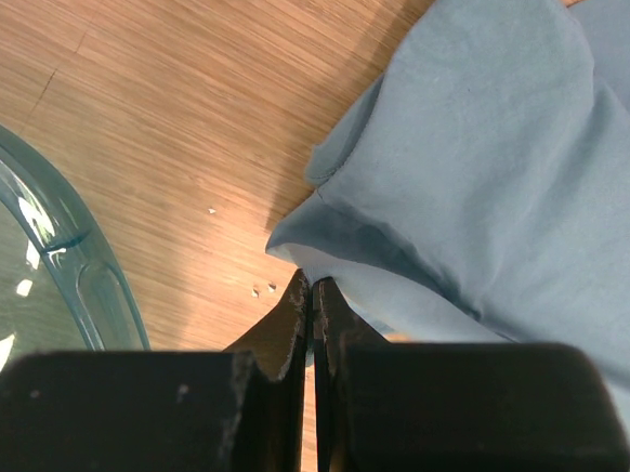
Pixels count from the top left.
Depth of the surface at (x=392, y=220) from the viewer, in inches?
10.1 inches
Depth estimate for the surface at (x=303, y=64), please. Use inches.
9.1 inches
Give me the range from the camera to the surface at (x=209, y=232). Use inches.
10.1 inches
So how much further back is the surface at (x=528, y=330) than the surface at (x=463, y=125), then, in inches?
2.6 inches
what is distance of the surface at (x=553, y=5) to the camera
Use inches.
8.1 inches
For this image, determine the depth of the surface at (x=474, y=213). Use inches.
10.3 inches
